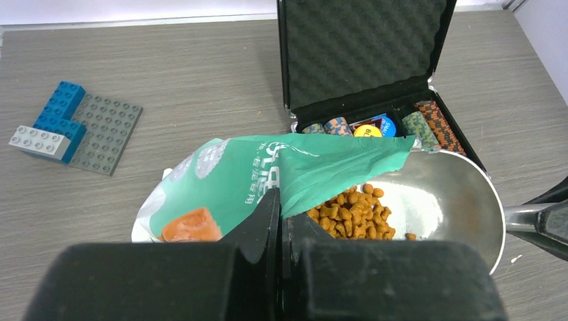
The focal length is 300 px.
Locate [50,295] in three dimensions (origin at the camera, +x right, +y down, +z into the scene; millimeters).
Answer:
(-24, 14, 31)

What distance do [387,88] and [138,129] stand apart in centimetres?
44.6

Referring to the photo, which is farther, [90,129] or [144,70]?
[144,70]

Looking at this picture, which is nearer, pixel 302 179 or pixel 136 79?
pixel 302 179

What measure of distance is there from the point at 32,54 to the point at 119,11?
168 mm

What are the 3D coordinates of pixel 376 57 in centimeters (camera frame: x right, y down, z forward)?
(15.6, -17.5, 49.9)

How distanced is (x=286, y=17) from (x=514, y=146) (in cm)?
52.1

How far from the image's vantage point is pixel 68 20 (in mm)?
557

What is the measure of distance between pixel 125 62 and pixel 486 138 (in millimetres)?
706

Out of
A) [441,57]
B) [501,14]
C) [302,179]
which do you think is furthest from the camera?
[501,14]

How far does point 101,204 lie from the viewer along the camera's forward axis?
0.446 meters

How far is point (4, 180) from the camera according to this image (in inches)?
17.35

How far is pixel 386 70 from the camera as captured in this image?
1.721 ft

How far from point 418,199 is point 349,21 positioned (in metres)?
0.337

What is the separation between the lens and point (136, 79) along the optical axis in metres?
0.531

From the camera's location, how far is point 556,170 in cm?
57.8

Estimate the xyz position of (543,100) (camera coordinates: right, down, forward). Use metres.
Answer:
(0.570, -0.132, 0.642)

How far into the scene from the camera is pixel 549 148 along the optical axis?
1.953 feet

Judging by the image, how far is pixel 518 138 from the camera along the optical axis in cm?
59.5

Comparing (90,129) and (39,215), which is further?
(90,129)

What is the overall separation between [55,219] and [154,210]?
0.346 m

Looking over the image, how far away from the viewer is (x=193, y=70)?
1.817 feet

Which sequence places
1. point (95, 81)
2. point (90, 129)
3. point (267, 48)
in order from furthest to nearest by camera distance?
point (267, 48) > point (95, 81) > point (90, 129)
